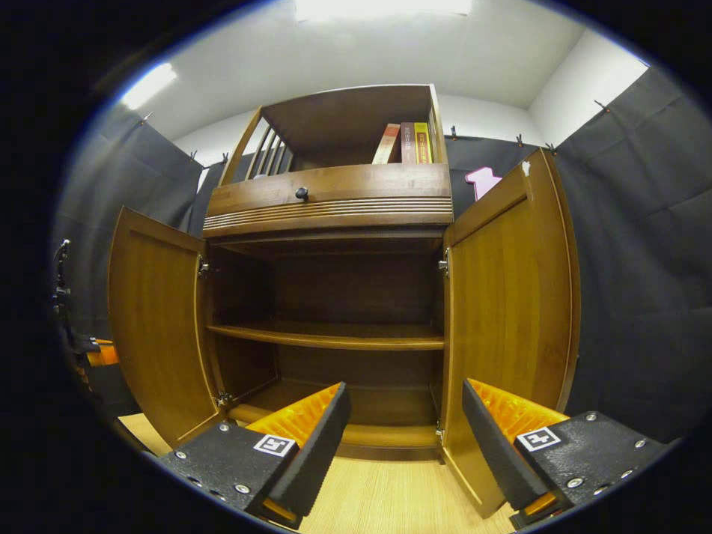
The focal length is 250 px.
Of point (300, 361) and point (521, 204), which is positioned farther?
point (300, 361)

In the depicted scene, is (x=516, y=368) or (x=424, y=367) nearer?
(x=516, y=368)

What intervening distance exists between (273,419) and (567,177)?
144.0 centimetres

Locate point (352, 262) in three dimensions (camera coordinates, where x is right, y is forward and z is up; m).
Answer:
(-0.014, 0.844, 0.018)

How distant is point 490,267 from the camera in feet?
0.820

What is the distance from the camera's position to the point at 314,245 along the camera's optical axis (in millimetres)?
611

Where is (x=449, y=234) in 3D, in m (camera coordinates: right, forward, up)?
(0.168, 0.408, 0.068)

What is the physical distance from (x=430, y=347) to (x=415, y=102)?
2.828 ft

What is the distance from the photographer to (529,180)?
153mm

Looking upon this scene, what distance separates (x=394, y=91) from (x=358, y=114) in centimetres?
18.2

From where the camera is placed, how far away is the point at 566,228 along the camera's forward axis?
0.116 m

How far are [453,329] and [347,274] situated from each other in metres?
0.506

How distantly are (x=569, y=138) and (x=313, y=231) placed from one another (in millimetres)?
1364

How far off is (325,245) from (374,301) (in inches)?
12.07

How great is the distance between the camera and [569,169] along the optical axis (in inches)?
29.90

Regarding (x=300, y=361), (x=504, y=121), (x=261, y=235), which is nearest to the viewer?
(x=261, y=235)

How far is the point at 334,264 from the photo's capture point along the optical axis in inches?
33.88

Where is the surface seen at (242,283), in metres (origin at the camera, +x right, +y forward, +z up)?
(-0.357, 0.695, -0.055)

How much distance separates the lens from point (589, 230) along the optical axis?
26.02 inches

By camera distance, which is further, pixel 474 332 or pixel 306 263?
pixel 306 263

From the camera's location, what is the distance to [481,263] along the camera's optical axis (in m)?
0.274

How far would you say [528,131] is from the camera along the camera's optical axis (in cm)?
149.6

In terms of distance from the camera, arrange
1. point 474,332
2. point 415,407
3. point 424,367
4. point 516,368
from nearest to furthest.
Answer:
point 516,368 → point 474,332 → point 415,407 → point 424,367
